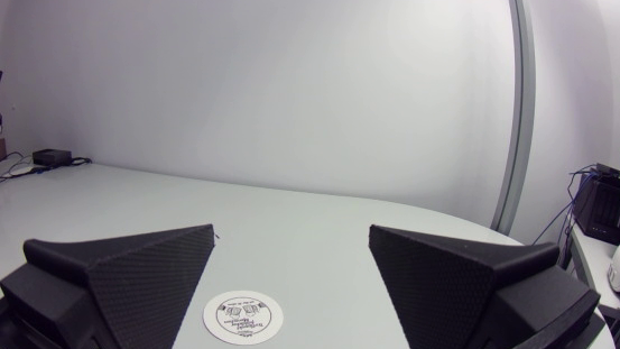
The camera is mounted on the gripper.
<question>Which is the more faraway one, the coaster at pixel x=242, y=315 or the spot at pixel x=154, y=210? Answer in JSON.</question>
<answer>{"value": "spot at pixel x=154, y=210"}</answer>
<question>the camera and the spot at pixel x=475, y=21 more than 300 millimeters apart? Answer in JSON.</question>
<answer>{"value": true}</answer>
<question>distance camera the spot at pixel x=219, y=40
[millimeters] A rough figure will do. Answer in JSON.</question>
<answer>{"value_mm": 690}</answer>
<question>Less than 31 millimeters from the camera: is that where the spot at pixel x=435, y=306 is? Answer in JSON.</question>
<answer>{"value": false}</answer>
